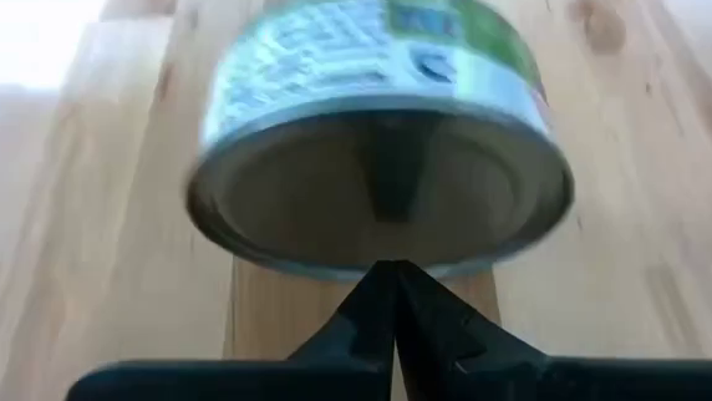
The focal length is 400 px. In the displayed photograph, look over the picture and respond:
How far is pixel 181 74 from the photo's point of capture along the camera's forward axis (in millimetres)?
180

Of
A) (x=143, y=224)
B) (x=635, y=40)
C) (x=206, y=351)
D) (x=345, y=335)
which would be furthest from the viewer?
(x=635, y=40)

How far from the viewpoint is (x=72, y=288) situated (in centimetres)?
13.9

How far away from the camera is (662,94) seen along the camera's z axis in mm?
159

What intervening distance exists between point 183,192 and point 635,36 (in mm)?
199

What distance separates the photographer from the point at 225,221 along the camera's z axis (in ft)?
0.32

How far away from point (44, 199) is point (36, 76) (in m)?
0.07

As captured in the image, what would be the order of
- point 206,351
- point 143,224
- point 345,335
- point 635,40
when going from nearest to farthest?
1. point 345,335
2. point 206,351
3. point 143,224
4. point 635,40

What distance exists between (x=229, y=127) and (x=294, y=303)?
0.249 feet

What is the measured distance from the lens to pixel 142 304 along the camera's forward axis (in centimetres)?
13.5

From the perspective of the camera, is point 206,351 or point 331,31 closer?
point 331,31

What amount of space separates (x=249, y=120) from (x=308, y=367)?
0.05 metres

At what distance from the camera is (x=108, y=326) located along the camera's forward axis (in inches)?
5.20

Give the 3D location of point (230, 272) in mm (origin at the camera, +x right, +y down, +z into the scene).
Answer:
(-43, 25, 138)

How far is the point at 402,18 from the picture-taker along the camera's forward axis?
0.07 metres

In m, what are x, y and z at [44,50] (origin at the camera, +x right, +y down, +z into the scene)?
(-0.148, -0.071, 0.193)

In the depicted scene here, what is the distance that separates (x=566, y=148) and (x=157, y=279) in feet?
0.51

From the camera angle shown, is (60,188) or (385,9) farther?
(60,188)

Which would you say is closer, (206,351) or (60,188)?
(206,351)

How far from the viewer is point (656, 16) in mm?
177

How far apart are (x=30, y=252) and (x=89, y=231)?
22 mm

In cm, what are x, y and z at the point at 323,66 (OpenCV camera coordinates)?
(-0.5, -2.1, 6.5)

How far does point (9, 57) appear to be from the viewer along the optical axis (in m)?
0.19
